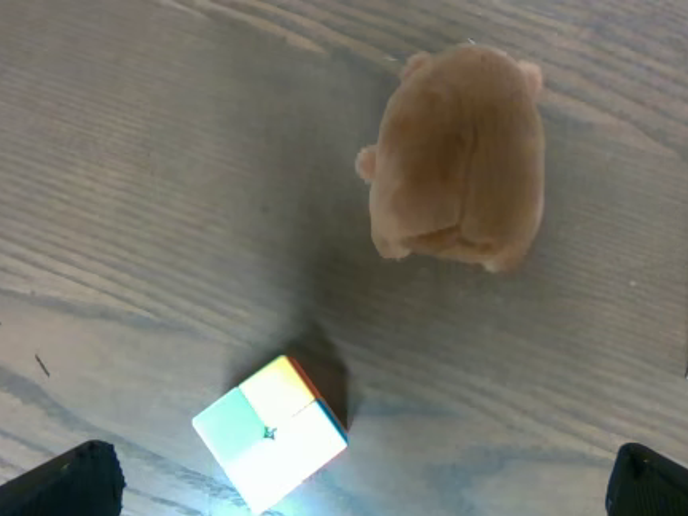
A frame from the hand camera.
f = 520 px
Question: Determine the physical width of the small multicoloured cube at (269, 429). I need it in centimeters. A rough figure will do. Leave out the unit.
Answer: 5

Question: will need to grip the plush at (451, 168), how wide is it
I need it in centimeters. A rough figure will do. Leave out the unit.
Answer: 10

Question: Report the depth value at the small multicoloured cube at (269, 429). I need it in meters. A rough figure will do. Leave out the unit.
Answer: 0.22

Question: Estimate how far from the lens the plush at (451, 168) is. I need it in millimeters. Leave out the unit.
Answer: 223

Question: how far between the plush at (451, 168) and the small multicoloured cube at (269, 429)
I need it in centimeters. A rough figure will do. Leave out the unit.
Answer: 14

